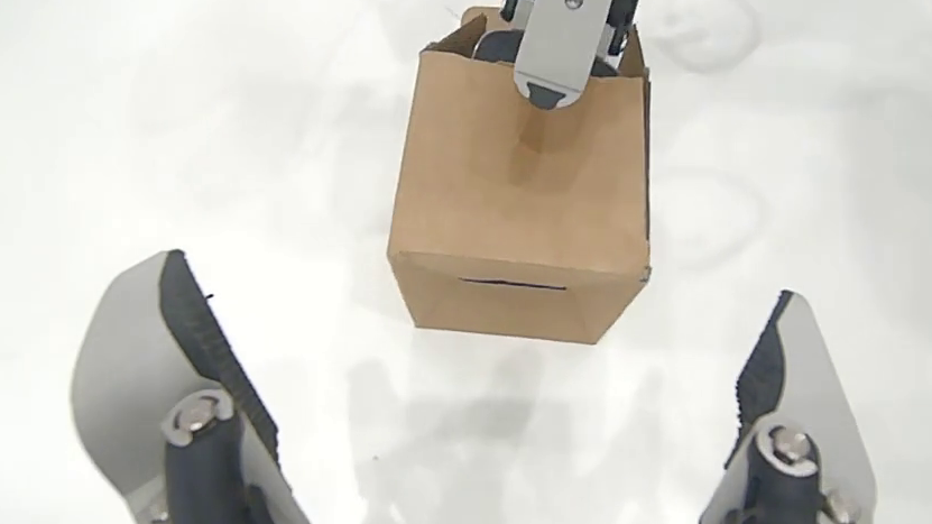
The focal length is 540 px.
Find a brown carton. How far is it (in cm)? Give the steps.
Position in the image: (520, 212)
Endpoints: (401, 163), (647, 186)
Span in the image = sqrt((647 - 401)^2 + (186 - 163)^2) = 247 px
Real span ≈ 8.0 cm
Distance from the camera = focal length * real span / span in the image = 540 * 8.0 / 247 = 17.5 cm
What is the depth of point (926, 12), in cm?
33.3
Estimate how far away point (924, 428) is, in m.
0.232
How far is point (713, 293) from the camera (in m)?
0.251
